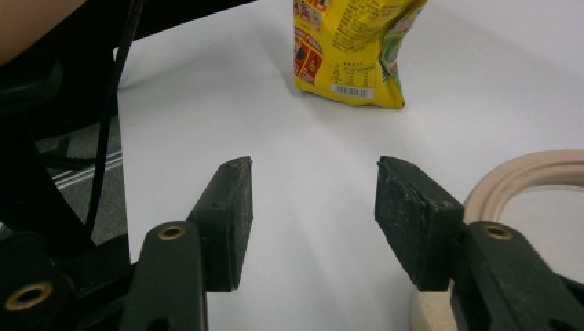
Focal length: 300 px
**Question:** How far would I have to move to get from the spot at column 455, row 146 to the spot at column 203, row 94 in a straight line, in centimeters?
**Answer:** 23.1 centimeters

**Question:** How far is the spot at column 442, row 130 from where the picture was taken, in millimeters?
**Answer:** 226 millimeters

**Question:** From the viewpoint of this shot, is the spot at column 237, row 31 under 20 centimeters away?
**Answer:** No

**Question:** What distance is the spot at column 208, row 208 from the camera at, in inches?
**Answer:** 2.8 inches

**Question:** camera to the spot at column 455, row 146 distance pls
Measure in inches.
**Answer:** 8.4 inches

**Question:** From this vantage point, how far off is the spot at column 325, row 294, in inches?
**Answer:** 6.6 inches

